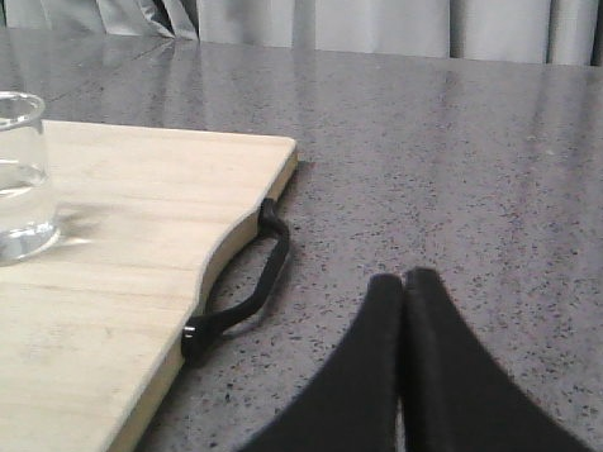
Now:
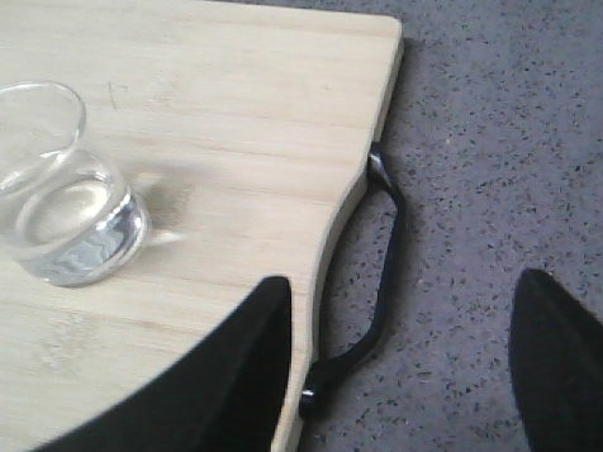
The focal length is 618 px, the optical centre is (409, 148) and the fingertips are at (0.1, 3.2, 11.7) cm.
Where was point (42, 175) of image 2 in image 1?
out of view
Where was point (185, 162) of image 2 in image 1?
[103, 203]
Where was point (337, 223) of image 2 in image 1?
[230, 239]
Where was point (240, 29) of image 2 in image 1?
[162, 140]
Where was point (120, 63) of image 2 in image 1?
[54, 154]
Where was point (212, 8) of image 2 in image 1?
[140, 130]
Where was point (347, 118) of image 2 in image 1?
[246, 183]
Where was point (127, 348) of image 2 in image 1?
[29, 300]
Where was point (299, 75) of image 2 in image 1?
[209, 162]
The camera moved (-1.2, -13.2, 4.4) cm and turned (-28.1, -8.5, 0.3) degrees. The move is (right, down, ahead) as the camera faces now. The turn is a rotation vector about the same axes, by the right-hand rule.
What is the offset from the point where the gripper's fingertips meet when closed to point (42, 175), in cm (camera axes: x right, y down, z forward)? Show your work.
Same point in image 1: out of view, so can't triangulate
Estimated depth ≈ 21.5 cm
Right of the camera ≈ -12.6 cm
Down from the camera ≈ 0.9 cm
From the fingertips = (right, down, depth) - fingertips = (-12.6, 0.9, 21.5) - (0.1, 3.2, 11.7) = (-12.7, -2.3, 9.8) cm
Between the fingers? no
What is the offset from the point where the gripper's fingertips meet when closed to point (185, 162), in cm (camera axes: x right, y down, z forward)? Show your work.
Same point in image 1: (103, 203)
Lens distortion: small
With the camera's turn undone = (103, 203) rotated by (28.1, 8.5, -0.3) degrees = (192, -107)
Disparity in y = -107 - 162 = -269 px
Pixels from centre = -107 - 148 = -255 px
Depth = (focal length · move down - pixels from centre · move ahead) / disparity = (618 · (-13.2) - (-255) · 4.4) / (-269) = (-8157.6 - (-1122)) / (-269) = -7035.6 / (-269) = 26.2 cm
Right of the camera = (x - centre x) · depth / focal length = (185 - 409) · 26.2 / 618 = -9.5 cm
Down from the camera = (y - centre y) · depth / focal length = (162 - 148) · 26.2 / 618 = 0.6 cm
From the fingertips = (right, down, depth) - fingertips = (-9.5, 0.6, 26.2) - (0.1, 3.2, 11.7) = (-9.6, -2.6, 14.5) cm
Between the fingers? no
